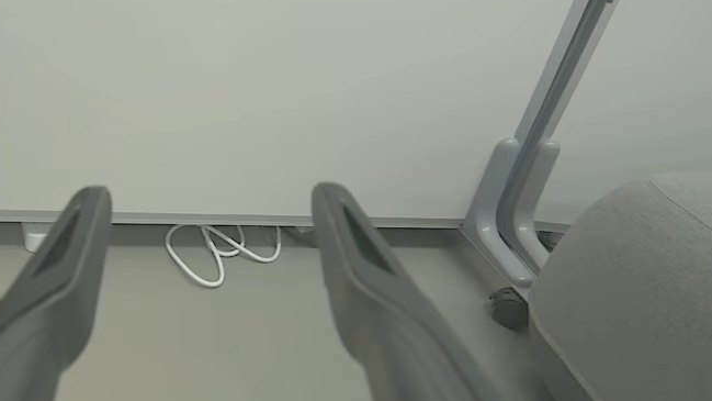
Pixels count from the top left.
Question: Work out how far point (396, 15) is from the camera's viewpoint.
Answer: Its depth is about 74.6 centimetres.

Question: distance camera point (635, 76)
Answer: It's 95.3 centimetres away.

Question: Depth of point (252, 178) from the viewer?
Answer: 81.5 centimetres, roughly.

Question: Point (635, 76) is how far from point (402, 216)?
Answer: Around 42.8 centimetres.

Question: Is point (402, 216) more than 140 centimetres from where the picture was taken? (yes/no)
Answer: no

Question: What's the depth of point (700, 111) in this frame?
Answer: Around 104.1 centimetres.

